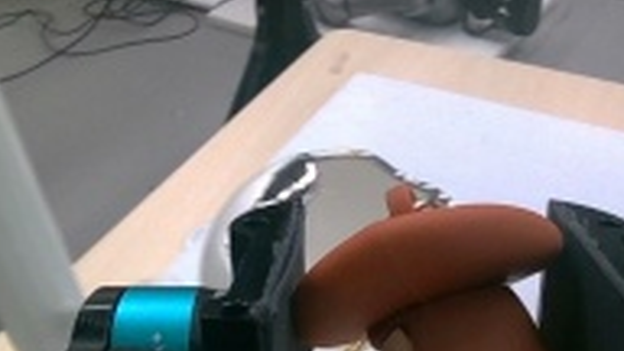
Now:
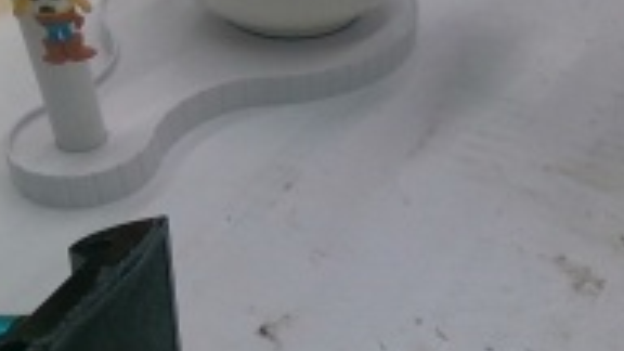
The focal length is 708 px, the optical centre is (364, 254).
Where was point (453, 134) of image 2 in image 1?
out of view
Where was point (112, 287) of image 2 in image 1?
on the gripper
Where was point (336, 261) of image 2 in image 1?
out of view
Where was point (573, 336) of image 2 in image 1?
out of view
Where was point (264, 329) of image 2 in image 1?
out of view
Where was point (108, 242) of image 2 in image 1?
on the gripper
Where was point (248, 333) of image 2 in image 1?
out of view
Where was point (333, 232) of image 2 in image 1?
out of view
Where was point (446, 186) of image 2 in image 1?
out of view
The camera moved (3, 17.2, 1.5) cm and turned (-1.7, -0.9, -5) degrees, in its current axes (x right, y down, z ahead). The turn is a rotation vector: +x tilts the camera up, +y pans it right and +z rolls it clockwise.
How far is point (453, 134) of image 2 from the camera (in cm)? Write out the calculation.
In image 1: out of view, so can't triangulate
Depth ≈ 32.1 cm
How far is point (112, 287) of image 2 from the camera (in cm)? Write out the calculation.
In image 1: it moves with the camera, so can't triangulate
Depth ≈ 8.4 cm
